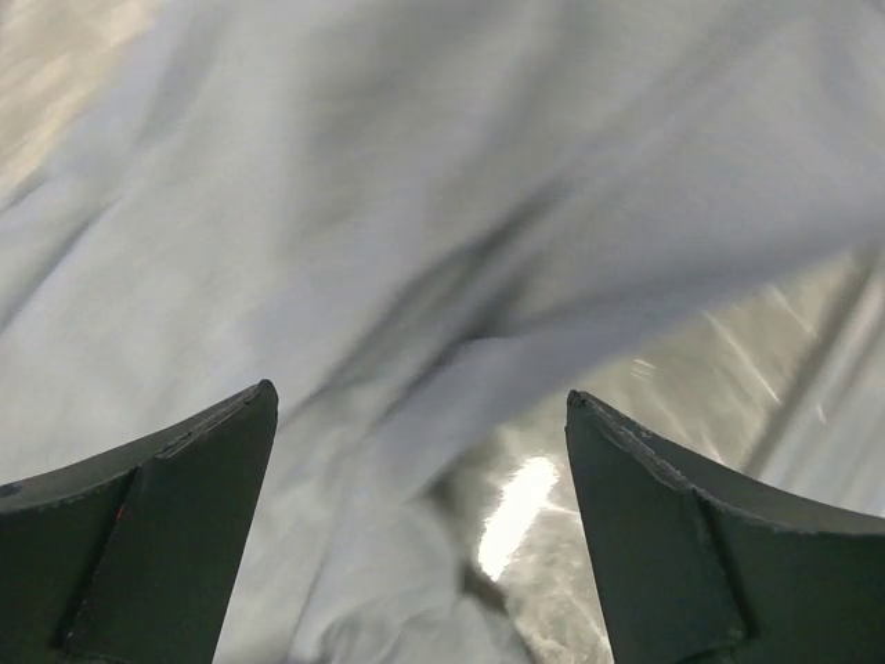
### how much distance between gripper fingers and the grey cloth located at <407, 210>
0.173 meters

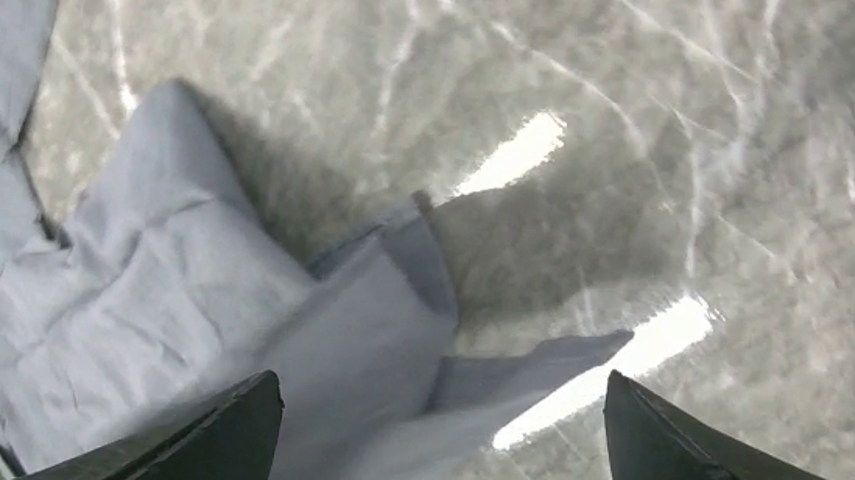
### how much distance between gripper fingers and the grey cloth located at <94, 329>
0.396 meters

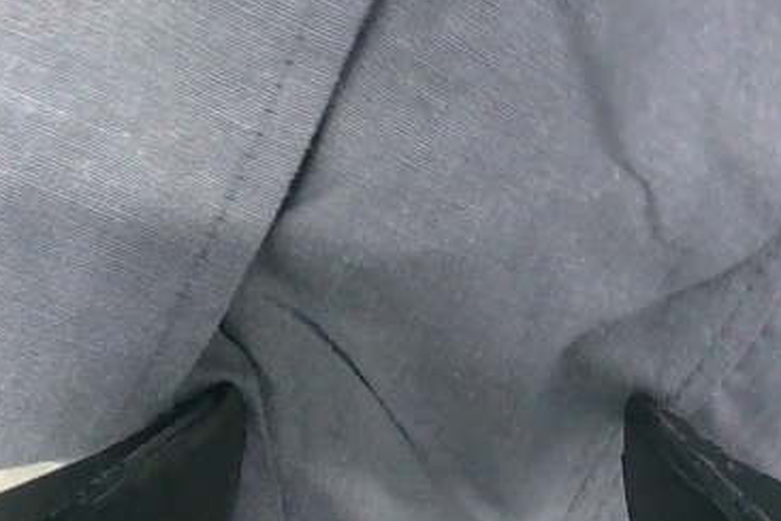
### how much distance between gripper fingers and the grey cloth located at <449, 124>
0.052 meters

